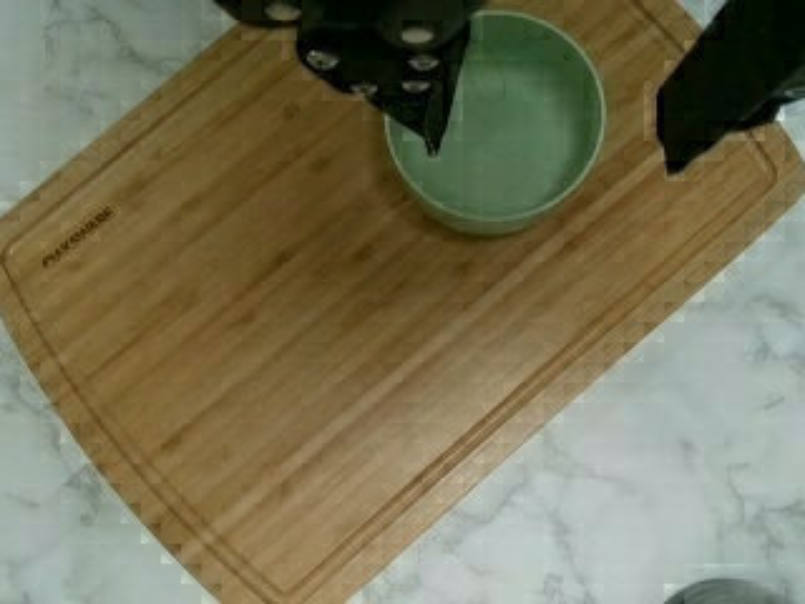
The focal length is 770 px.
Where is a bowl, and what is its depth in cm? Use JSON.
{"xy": [501, 124], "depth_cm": 44.8}
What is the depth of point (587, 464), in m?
0.438
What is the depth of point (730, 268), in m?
0.448
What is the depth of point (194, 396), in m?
0.435
